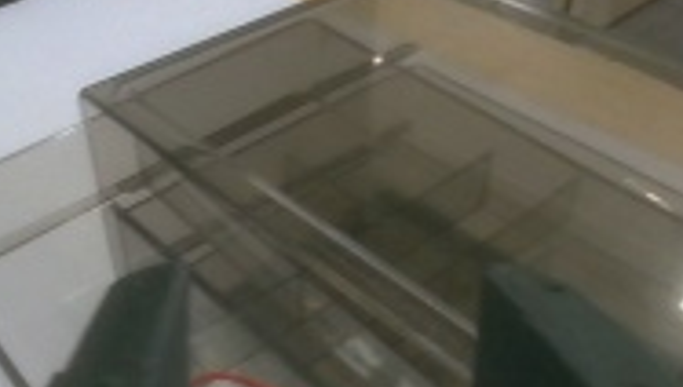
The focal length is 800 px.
Prompt: I need the actual distance from pixel column 242, row 217 to pixel column 436, row 31, not the on-screen one. Roughly is fine.
Response: The distance from pixel column 242, row 217 to pixel column 436, row 31 is 0.12 metres.

Prompt: Where in the image can you see any drawer? (Use "missing" if it's out of view.)
Response: column 42, row 271

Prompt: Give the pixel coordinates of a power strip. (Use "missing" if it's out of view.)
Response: missing

